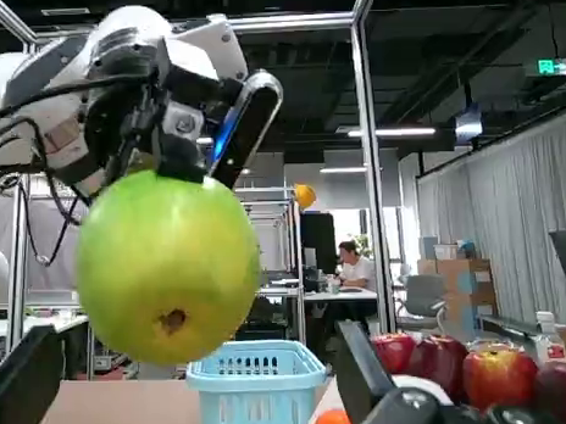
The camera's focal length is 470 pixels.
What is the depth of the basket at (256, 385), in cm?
68.0
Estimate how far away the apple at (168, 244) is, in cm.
21.5
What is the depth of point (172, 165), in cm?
22.3
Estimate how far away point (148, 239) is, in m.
0.20
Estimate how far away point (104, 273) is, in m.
0.20
